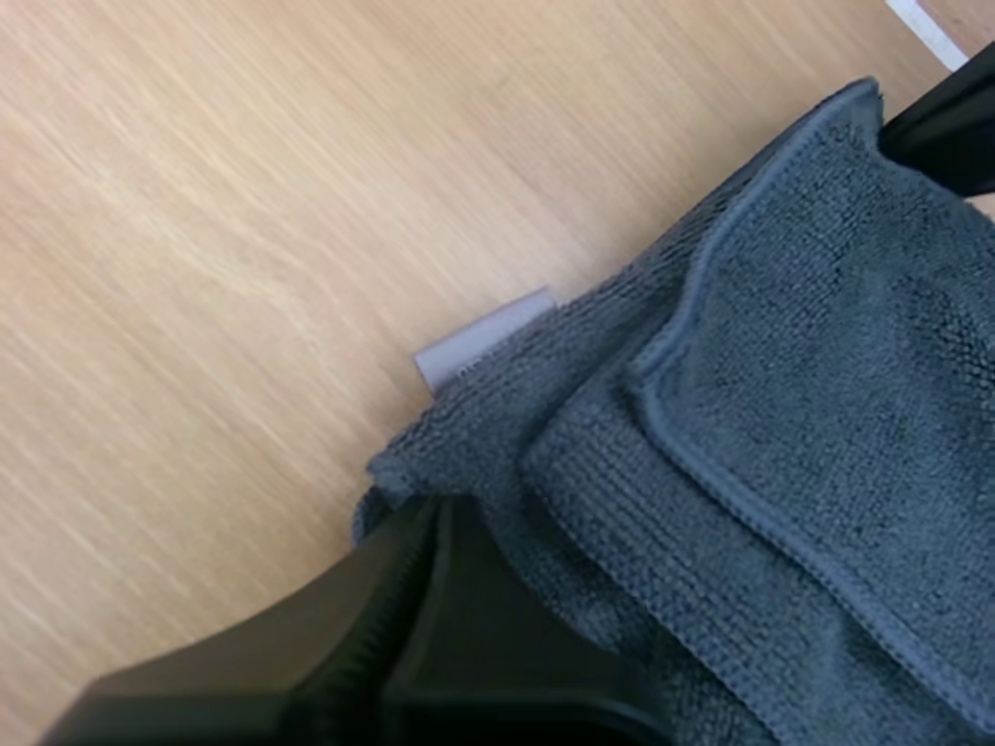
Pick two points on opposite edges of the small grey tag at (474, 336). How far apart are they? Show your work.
Actual span ≈ 3.5 cm
Edges: (421, 375), (542, 289)
Apparent span = √((542 − 421)² + (375 − 289)²) = 148 px
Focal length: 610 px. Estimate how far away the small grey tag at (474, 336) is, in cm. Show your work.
Distance from the camera = focal length × actual span ÷ apparent span = 610 × 3.5 ÷ 148 = 14.4 cm
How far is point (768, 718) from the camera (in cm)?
10.1
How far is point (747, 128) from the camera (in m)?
0.171
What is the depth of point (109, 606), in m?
0.106
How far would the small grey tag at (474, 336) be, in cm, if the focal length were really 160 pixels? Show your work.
Distance from the camera = focal length × actual span ÷ apparent span = 160 × 3.5 ÷ 148 = 3.8 cm
